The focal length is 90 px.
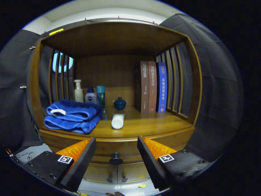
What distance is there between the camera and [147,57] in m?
0.534

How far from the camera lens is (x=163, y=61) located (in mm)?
441

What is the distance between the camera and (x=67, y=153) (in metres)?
0.065

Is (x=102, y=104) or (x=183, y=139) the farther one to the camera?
(x=102, y=104)

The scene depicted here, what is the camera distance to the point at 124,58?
51.5 centimetres

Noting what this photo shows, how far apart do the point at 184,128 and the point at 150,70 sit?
0.990ft

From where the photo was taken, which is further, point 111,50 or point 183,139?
point 111,50

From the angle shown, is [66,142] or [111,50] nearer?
[66,142]

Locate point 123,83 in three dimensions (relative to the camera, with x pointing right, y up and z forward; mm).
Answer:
(-43, 101, 540)

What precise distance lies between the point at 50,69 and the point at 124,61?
0.422 meters

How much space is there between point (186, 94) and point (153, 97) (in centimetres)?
59.4

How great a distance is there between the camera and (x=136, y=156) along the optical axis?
20.2cm

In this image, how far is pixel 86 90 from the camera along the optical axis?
51.0cm

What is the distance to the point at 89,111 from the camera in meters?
0.243

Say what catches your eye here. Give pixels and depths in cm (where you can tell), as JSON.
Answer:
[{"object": "brown wooden cabinet", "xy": [114, 38], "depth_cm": 27.9}, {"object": "wooden countertop", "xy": [146, 126], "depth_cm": 26.9}, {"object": "pale ceiling", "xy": [105, 4]}]

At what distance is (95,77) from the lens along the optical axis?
50.6 cm

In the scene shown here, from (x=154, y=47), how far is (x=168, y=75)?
181 millimetres

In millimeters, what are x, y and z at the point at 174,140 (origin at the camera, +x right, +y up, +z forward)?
(141, -142, 220)
